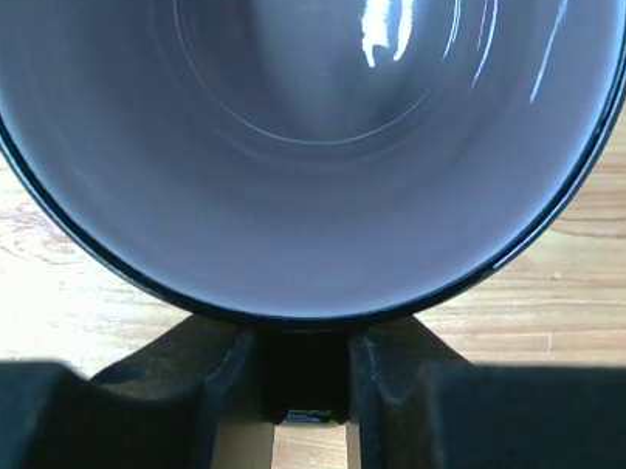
<question>Assess if the spot at [603, 299] is at a larger distance from the camera than the spot at [443, 243].</question>
<answer>yes</answer>
<question>Compute the norm of the vector from the spot at [208, 178] to the spot at [118, 23]. Report lengths in m. Number only.</question>
<answer>0.032</answer>
<question>what is distance of the spot at [47, 225] to the camera
Report lengths in m. Number only.</question>
<answer>0.194</answer>
<question>How far is it from the spot at [625, 116] over to the spot at [13, 466]? Report lengths in m. Number only.</question>
<answer>0.199</answer>
<question>By how much does the camera's distance to the spot at [625, 116] exceed its distance to the spot at [118, 23]? Report lengths in m. Number only.</question>
<answer>0.080</answer>
